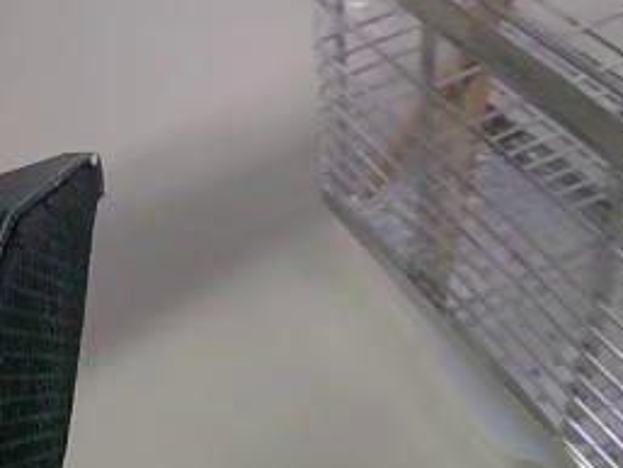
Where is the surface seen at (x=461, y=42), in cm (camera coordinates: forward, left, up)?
(24.7, -3.9, 5.0)

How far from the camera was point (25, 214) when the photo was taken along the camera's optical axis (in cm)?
7.8

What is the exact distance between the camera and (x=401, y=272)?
1.161 ft

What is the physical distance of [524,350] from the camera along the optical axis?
1.036ft

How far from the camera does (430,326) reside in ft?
1.13

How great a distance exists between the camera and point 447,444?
31.3 cm

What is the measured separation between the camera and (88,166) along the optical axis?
9.9cm

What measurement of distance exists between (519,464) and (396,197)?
0.10 metres

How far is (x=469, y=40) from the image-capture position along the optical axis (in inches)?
9.54

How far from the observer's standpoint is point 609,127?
0.663ft

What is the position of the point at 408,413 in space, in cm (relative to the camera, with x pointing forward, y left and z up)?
(32.1, -3.1, -5.7)

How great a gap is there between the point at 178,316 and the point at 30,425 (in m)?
0.28

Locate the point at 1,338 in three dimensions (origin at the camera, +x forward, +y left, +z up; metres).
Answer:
(0.068, 0.022, -0.007)

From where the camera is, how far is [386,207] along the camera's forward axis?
1.180ft
